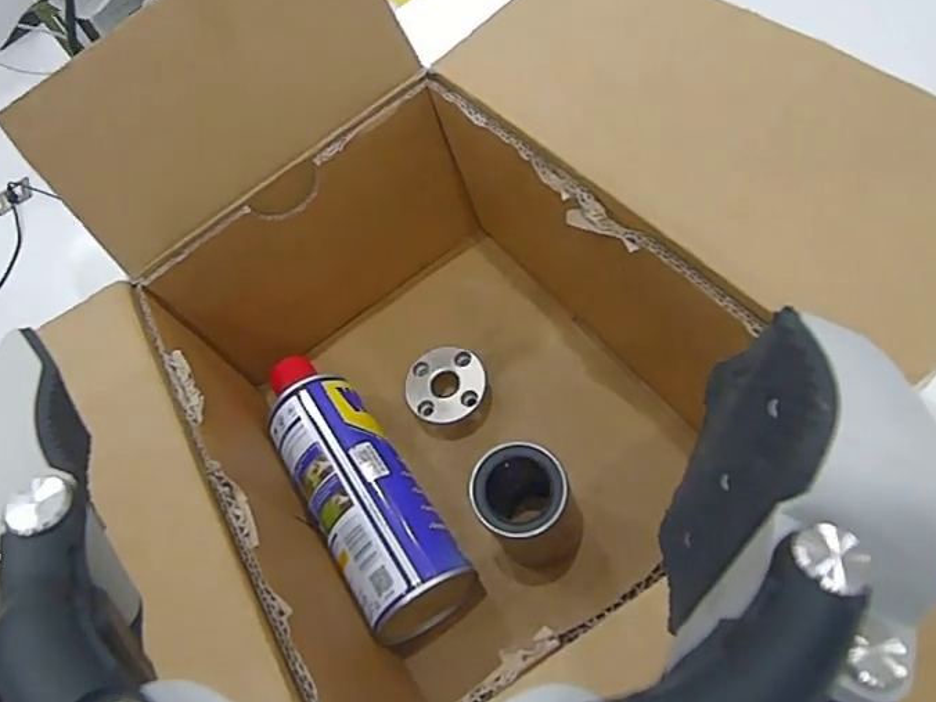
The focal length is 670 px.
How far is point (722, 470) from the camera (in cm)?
8.7
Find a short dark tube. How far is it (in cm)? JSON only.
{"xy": [521, 495], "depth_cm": 37.2}
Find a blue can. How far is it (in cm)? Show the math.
Pixel: (359, 495)
Edges: (315, 523), (406, 465)
Size in pixels = sqrt((406 - 315)^2 + (523 - 465)^2) = 108 px
Actual size ≈ 6.1 cm
Depth = focal length * actual size / size in pixels = 670 * 6.1 / 108 = 37.8 cm
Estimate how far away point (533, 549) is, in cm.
35.1
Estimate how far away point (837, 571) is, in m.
0.065
